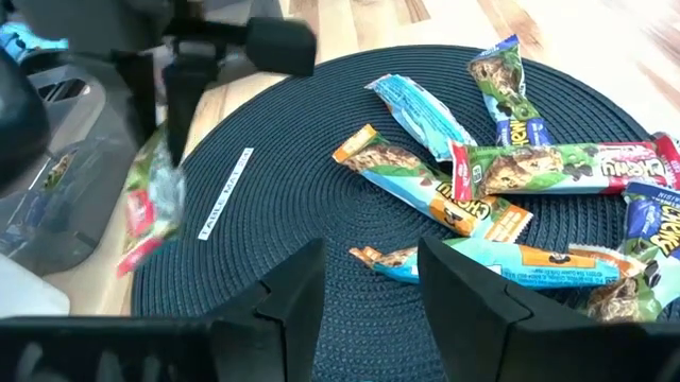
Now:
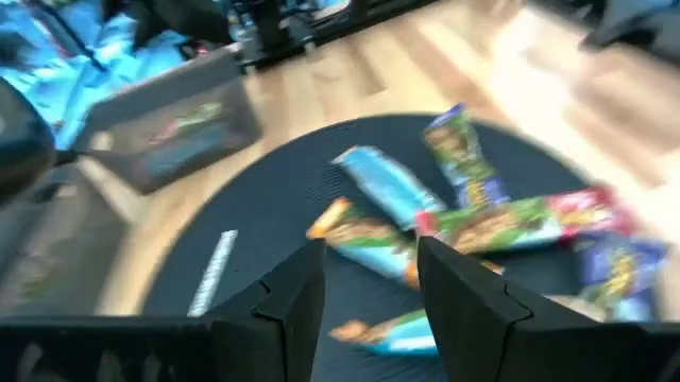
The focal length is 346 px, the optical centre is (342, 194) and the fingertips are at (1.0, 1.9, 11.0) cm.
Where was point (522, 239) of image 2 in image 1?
[563, 184]
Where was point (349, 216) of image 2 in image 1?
[377, 144]
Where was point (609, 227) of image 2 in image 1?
[664, 181]
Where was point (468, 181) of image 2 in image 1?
[511, 120]
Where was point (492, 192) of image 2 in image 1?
[536, 133]
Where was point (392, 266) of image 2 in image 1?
[418, 197]
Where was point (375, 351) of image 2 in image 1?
[394, 276]
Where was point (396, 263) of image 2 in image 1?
[423, 195]
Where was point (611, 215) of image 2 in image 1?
[667, 169]
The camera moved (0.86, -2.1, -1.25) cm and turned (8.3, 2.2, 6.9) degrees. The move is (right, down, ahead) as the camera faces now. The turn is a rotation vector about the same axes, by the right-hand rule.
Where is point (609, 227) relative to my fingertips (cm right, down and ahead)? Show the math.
Match in image 1: (664, 181)
Lens distortion: small
Corrected for the turn = (664, 181) rotated by (-8.3, -2.2, -6.9) degrees = (638, 194)
Parallax in y = 194 - 227 = -33 px
Pixels from centre = 194 - 194 = 0 px
Depth = (focal length * move down - pixels from centre * move ahead) / parallax = (346 * (-2.1) - 0 * (-1.25)) / (-33) = (-726.6 - 0) / (-33) = -726.6 / (-33) = 22.0 cm
Right of the camera ≈ 17.2 cm
Down from the camera ≈ 2.1 cm
From the fingertips = (right, down, depth) - fingertips = (17.2, 2.1, 22.0) - (1.0, 1.9, 11.0) = (16.2, 0.2, 11.0) cm
If I closed now, would that point be between the fingertips? no
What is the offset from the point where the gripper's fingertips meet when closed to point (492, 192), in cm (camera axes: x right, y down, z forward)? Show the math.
Match in image 1: (536, 133)
Lens distortion: small
Corrected for the turn = (536, 133) rotated by (-8.3, -2.2, -6.9) degrees = (510, 163)
Parallax in y = 163 - 192 = -29 px
Pixels from centre = 163 - 194 = -31 px
Depth = (focal length * move down - pixels from centre * move ahead) / parallax = (346 * (-2.1) - (-31) * (-1.25)) / (-29) = (-726.6 - 38.75) / (-29) = -765.35 / (-29) = 26.4 cm
Right of the camera = (x - centre x) * depth / focal length = (492 - 342) * 26.4 / 346 = 11.4 cm
Down from the camera = (y - centre y) * depth / focal length = (192 - 194) * 26.4 / 346 = -0.2 cm
From the fingertips = (right, down, depth) - fingertips = (11.4, -0.2, 26.4) - (1.0, 1.9, 11.0) = (10.4, -2.1, 15.4) cm
If I closed now, would that point be between the fingertips? no
